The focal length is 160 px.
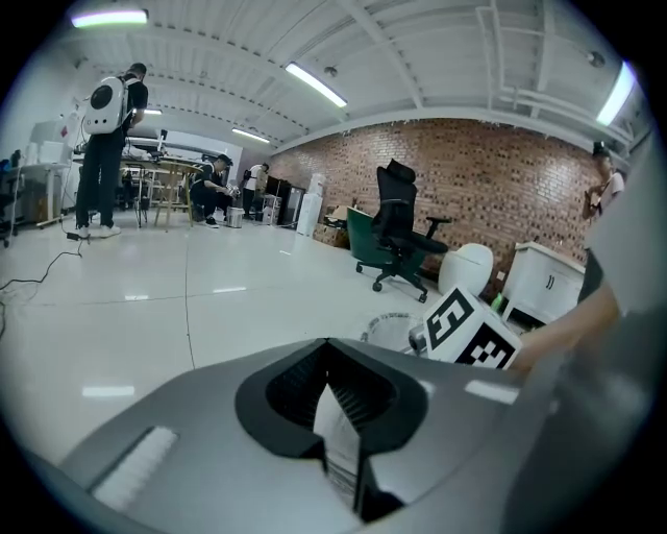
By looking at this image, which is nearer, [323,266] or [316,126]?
[323,266]

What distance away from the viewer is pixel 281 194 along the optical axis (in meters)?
3.816

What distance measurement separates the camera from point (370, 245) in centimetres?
191.6

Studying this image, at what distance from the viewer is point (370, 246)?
192.0 centimetres

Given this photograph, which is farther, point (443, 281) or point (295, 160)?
point (295, 160)

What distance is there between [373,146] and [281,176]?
3118 millimetres

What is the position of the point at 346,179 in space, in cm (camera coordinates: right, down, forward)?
(33.9, -164.8, 280.8)

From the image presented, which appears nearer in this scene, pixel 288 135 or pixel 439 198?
pixel 439 198

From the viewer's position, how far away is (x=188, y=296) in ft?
1.613

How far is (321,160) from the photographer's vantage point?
10.666 feet

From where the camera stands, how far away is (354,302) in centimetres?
82.9

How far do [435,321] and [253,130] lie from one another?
20.174ft

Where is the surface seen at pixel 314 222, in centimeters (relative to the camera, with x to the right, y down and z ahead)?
(-29.6, -85.9, 309.7)

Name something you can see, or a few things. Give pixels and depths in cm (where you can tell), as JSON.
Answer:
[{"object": "pale thin strip", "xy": [342, 438]}, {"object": "black swivel office chair", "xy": [400, 235], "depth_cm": 98.0}]

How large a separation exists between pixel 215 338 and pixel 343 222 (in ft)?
7.674

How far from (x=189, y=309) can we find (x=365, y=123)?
375.6cm

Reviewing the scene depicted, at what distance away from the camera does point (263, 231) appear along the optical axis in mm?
2511

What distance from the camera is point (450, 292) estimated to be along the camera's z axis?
0.464 feet
